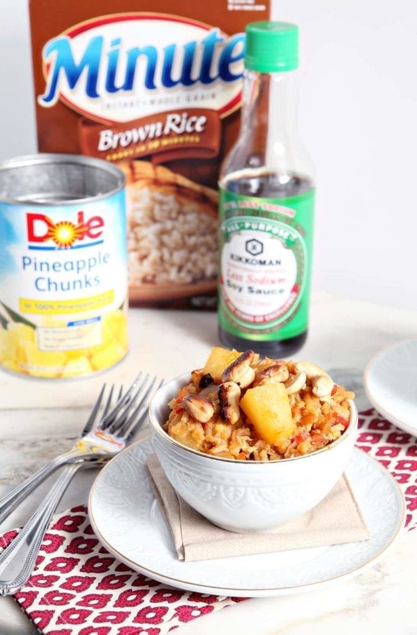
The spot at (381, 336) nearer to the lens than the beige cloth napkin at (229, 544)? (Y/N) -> N.
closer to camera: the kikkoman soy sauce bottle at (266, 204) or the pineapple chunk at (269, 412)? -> The pineapple chunk.
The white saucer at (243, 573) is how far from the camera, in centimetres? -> About 69.7 cm.
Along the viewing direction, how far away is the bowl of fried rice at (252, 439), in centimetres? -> About 71.4 cm.
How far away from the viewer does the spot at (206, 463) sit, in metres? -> About 0.693 m.
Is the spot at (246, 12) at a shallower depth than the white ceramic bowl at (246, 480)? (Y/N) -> N.
